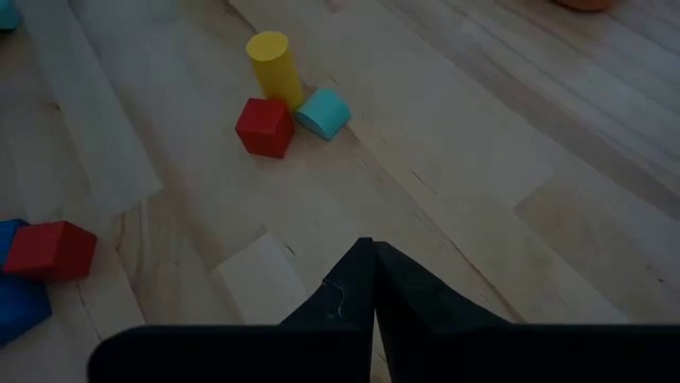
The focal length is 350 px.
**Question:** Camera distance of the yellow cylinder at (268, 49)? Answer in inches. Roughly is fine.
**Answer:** About 9 in.

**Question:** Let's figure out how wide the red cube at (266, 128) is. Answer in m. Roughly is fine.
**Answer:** About 0.04 m.

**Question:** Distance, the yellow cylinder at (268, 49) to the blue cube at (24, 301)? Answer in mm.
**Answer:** About 220 mm.

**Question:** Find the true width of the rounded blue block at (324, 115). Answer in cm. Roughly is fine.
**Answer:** About 3 cm.

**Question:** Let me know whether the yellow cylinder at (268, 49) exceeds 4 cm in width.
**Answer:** No.

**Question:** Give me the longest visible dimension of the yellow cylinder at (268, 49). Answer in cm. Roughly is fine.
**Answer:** About 5 cm.

